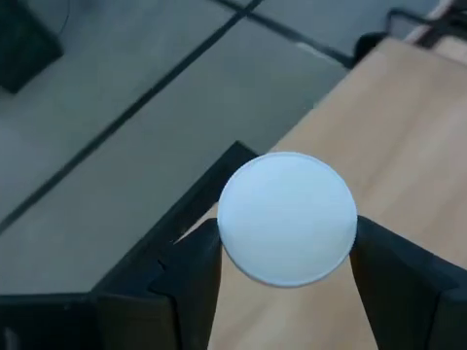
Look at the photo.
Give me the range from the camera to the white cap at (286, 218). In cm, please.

Roughly 9.9cm from the viewpoint.

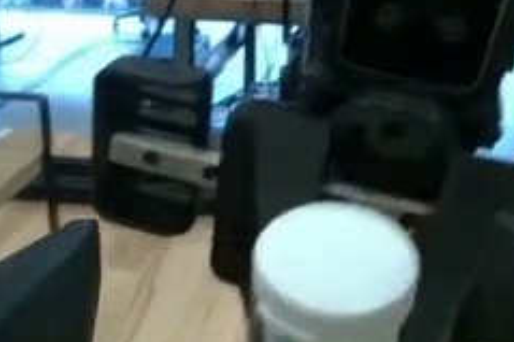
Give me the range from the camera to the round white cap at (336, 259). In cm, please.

Roughly 11.2cm from the viewpoint.

